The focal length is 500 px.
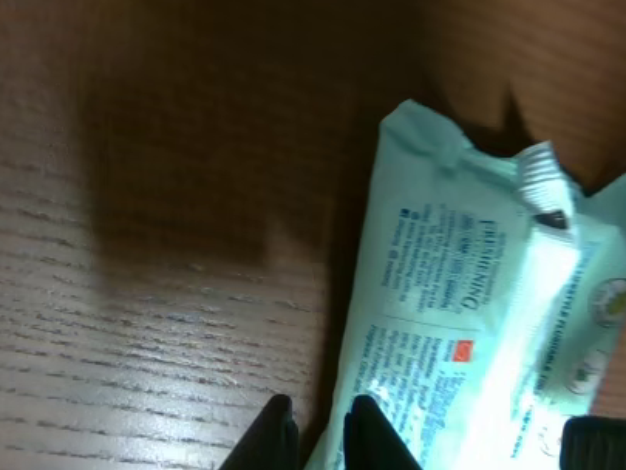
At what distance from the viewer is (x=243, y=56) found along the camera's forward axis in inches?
4.44

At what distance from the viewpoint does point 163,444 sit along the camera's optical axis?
0.420ft

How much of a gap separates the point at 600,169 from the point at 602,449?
7.9cm

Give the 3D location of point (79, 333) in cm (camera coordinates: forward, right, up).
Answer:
(11.7, -5.5, -2.3)

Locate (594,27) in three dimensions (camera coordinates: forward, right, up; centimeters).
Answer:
(13.2, 7.4, 5.5)

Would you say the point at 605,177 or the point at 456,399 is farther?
the point at 605,177

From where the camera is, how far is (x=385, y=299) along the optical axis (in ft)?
0.344

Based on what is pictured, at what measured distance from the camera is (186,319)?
12.3cm

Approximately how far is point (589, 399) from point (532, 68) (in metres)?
0.086

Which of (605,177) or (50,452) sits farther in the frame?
(605,177)

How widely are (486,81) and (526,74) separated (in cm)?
1.2

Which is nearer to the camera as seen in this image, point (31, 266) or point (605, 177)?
point (31, 266)

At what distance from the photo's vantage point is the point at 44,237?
0.111m

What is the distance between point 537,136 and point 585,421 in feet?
0.238

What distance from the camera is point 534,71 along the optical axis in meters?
0.131

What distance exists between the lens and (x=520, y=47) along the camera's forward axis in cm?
12.8

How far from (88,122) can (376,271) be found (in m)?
0.069

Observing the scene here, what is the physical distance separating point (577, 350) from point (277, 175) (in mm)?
84

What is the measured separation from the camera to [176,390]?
126 millimetres

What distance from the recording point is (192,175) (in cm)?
11.6

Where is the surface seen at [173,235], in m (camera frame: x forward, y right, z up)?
(0.117, -0.032, 0.000)
